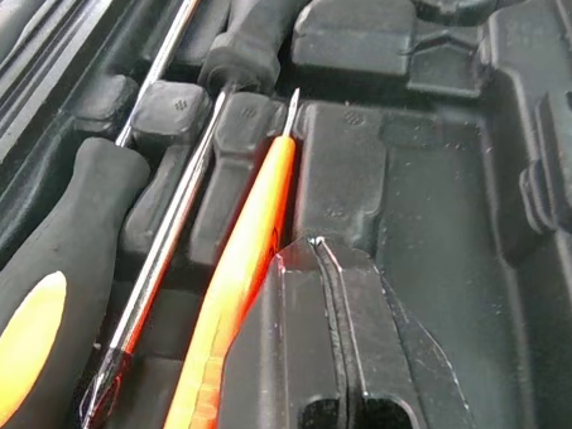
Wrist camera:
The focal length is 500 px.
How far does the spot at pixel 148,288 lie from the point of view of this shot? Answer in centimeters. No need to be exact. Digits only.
11
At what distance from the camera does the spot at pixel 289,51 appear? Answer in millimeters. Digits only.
153
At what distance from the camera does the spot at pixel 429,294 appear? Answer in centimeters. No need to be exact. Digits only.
12
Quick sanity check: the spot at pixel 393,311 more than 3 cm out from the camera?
Yep
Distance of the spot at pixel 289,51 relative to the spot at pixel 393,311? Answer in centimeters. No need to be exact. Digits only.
10
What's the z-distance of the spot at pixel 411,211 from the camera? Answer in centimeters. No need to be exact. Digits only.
13
